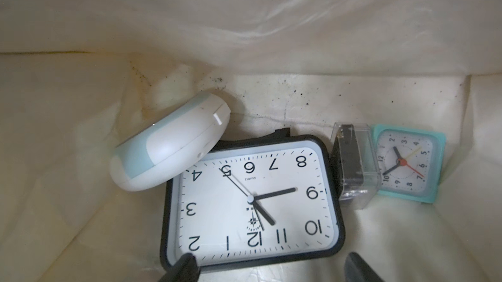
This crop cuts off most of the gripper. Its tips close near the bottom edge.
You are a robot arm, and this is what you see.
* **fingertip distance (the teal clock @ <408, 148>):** 6.9 in.
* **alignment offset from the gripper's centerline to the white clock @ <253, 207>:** Left 0.7 in, then down 1.6 in.
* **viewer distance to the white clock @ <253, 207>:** 7.4 in.
